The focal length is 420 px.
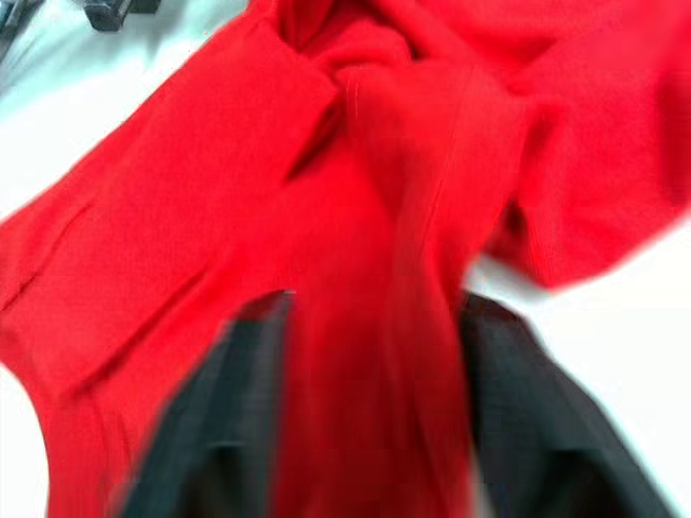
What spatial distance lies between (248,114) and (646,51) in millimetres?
104

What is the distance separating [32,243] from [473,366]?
5.65 inches

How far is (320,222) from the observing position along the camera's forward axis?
11.9 centimetres

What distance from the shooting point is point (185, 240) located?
4.89 inches

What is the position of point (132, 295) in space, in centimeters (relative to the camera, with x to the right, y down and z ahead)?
(-6.2, 1.1, 12.2)

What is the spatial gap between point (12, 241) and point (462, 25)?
159 mm

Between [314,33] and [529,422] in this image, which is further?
[314,33]

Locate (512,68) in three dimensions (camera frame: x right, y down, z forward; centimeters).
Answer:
(4.5, -5.0, 11.3)

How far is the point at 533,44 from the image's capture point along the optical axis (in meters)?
0.109

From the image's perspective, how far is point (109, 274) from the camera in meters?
0.124

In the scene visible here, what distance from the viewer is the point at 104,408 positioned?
0.117 m

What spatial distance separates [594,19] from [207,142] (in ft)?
0.358

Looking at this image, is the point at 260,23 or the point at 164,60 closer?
the point at 260,23

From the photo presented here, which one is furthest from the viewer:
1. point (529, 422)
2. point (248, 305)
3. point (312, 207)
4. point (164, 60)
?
point (164, 60)

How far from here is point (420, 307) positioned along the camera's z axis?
77 mm

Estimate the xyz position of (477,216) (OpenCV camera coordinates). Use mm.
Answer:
(26, -8, 82)

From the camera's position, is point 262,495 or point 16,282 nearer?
point 262,495

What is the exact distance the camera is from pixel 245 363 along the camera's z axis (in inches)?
2.77

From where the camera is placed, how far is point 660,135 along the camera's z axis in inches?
3.58

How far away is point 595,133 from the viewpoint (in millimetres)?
92

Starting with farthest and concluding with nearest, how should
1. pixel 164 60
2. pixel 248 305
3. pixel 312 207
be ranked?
pixel 164 60 → pixel 312 207 → pixel 248 305

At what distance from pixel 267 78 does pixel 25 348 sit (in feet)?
0.354
